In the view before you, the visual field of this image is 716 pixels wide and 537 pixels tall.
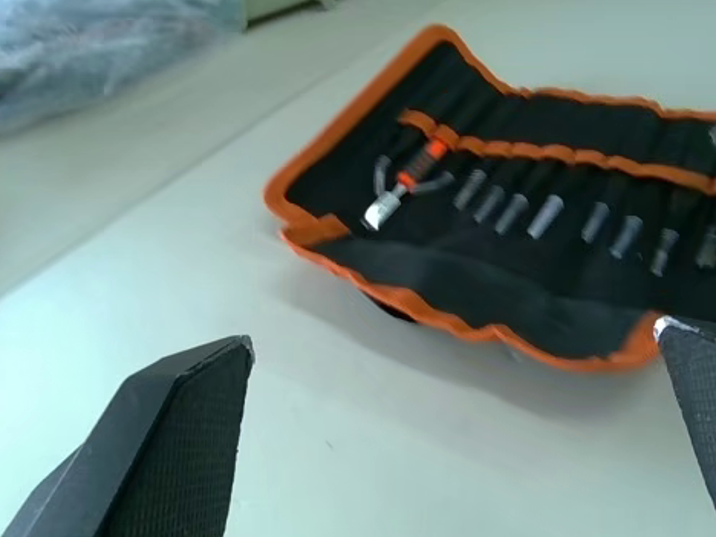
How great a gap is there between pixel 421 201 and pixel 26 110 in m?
0.281

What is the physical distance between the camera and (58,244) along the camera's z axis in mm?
303

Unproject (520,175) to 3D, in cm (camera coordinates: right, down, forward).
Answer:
(7.7, -4.4, 28.3)

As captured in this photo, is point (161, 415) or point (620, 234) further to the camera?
point (620, 234)

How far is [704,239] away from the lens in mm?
226

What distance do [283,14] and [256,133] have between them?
0.650 feet

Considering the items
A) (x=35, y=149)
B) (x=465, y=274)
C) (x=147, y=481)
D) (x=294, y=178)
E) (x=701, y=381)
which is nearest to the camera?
(x=147, y=481)

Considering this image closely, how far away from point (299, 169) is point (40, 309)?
5.05 inches

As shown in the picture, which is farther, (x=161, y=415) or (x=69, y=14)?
(x=69, y=14)

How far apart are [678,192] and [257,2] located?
0.351 meters

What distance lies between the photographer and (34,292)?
0.276 meters

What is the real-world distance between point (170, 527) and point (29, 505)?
0.57 inches

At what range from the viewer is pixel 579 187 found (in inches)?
10.54

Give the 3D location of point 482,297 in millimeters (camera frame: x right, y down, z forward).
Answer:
(45, 11, 218)

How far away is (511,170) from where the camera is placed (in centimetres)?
28.6

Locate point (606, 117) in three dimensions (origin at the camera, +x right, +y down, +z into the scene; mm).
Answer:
(125, -76, 298)

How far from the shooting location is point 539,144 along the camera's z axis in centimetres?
29.7

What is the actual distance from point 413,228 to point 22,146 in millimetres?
266

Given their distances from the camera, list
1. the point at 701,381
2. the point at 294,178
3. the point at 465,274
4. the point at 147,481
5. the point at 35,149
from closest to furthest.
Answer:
1. the point at 147,481
2. the point at 701,381
3. the point at 465,274
4. the point at 294,178
5. the point at 35,149

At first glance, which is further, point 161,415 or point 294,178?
point 294,178

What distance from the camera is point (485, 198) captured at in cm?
27.7

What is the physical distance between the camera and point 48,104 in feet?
1.336

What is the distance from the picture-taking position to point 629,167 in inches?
10.44
